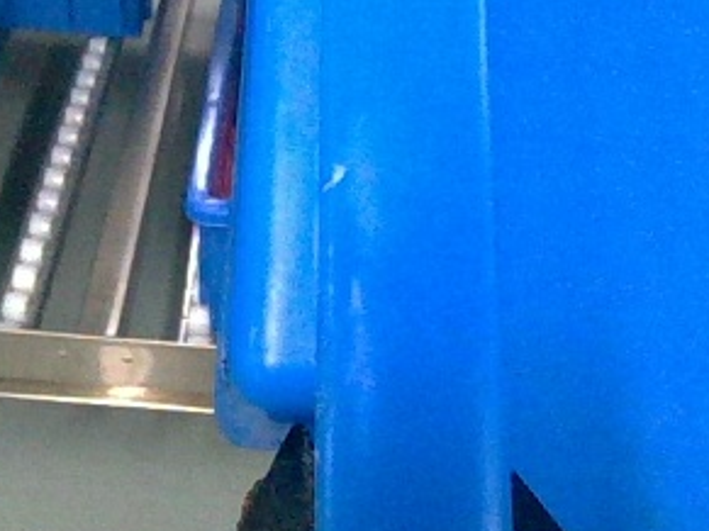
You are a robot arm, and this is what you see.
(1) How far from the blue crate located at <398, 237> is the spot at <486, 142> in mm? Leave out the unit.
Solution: 11
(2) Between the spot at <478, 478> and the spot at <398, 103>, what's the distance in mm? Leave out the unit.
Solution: 31
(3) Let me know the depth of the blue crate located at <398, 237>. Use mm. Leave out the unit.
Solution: 79
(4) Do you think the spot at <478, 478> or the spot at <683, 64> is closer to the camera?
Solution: spot at <478, 478>
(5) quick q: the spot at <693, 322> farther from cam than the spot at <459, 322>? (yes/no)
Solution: yes
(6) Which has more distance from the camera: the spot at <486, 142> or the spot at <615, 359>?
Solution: spot at <615, 359>
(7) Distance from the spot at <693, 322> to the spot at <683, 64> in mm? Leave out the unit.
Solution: 73
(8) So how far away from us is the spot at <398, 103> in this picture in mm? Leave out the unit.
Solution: 81
